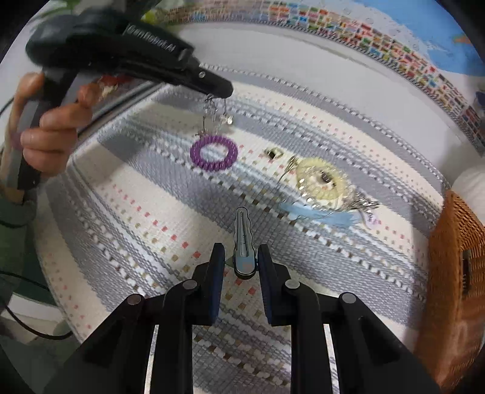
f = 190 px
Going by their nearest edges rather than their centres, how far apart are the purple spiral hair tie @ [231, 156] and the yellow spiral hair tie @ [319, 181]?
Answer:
2.6 inches.
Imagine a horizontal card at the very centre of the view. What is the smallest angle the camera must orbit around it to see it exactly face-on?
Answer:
33°.
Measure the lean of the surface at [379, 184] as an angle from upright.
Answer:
90°.
